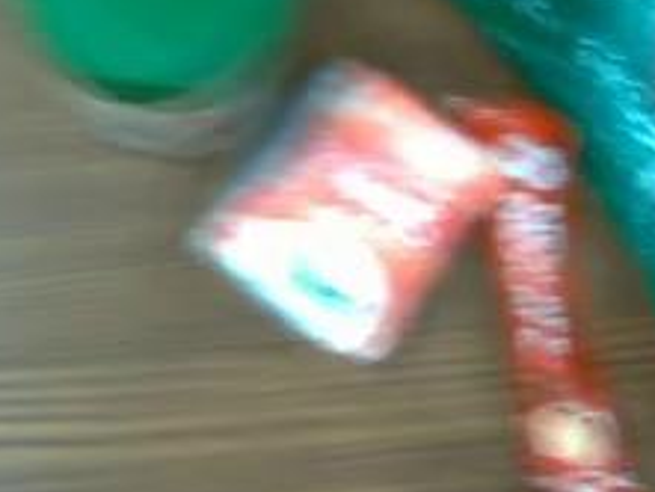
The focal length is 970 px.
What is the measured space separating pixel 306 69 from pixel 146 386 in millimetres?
110

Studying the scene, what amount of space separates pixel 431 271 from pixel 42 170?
0.407ft

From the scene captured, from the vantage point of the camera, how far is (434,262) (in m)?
0.30

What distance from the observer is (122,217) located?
11.60 inches

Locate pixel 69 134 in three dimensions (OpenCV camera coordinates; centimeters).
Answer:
(-8.0, -3.5, 29.5)

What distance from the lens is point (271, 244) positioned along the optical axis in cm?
27.1

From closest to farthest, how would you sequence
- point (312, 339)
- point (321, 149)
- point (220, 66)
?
point (220, 66), point (321, 149), point (312, 339)

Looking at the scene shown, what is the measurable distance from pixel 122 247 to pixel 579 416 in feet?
0.48

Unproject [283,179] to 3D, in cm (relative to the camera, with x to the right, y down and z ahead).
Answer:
(-1.3, -1.9, 27.2)

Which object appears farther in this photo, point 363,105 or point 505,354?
point 505,354

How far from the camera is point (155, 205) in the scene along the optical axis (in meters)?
0.30

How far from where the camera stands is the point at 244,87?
250 mm

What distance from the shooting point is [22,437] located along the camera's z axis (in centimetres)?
28.5

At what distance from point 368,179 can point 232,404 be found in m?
0.08

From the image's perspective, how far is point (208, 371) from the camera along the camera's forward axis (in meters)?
0.29

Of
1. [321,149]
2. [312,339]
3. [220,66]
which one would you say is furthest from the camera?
[312,339]

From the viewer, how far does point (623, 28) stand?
0.980ft

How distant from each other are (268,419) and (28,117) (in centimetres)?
11.8

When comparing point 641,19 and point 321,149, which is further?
point 641,19

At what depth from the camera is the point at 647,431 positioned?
1.007 feet

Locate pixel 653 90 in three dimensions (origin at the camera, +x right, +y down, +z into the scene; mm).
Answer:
(101, -49, 299)

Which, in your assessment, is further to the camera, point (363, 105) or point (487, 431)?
point (487, 431)

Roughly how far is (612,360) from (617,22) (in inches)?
4.18
